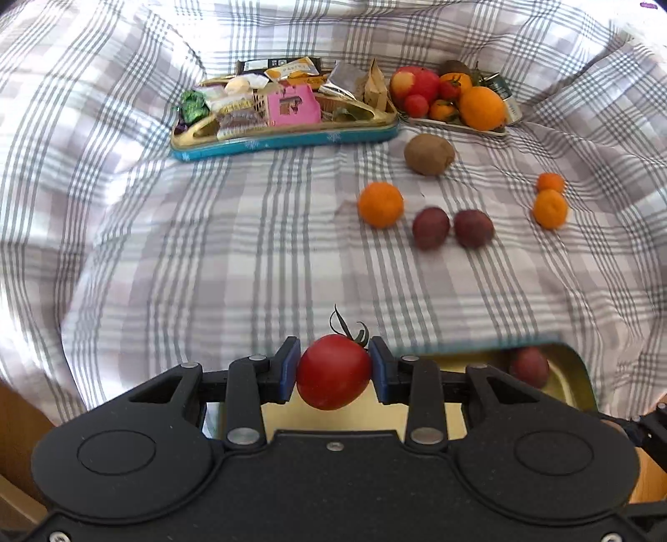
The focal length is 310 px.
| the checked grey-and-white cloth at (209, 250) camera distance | 27.0 centimeters |
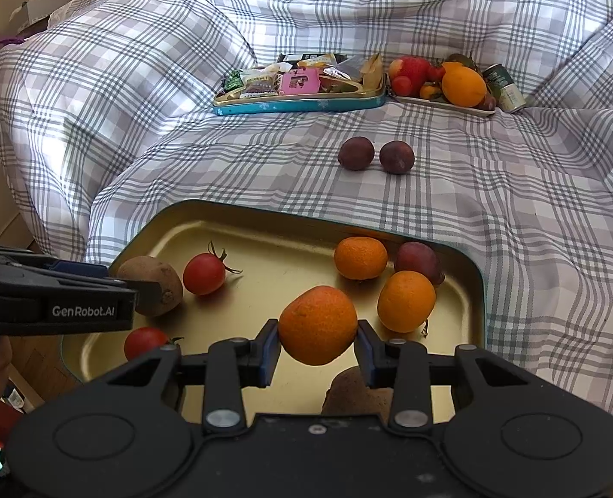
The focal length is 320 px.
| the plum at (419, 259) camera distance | 23.5 centimeters |
